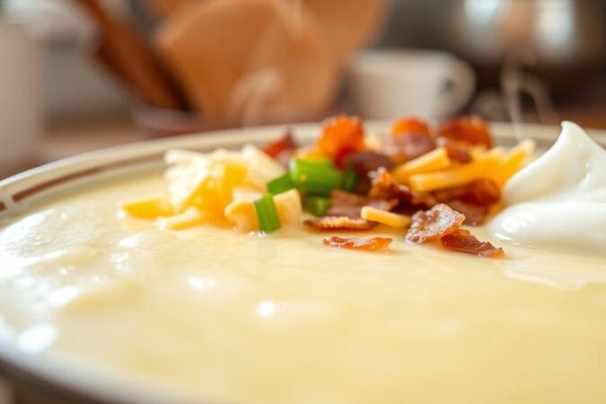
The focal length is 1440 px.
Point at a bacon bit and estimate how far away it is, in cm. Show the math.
Pixel: (339, 223)
Edges: (303, 223), (375, 224)
Size in the image = sqrt((375 - 303)^2 + (224 - 223)^2) = 72 px
Actual size: about 1.7 cm
Distance from the camera = focal length * actual size / size in the image = 1440 * 1.7 / 72 = 34.0 cm
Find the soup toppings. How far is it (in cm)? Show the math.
Pixel: (345, 182)
Edges: (120, 204), (522, 163)
Size in the image = sqrt((522 - 120)^2 + (204 - 163)^2) = 404 px
Actual size: about 9.9 cm
Distance from the camera = focal length * actual size / size in the image = 1440 * 9.9 / 404 = 35.3 cm
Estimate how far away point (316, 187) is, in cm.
35.5
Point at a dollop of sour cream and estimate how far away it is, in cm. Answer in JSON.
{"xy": [590, 206], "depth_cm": 32.6}
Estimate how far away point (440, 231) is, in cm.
32.1
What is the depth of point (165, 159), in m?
0.40
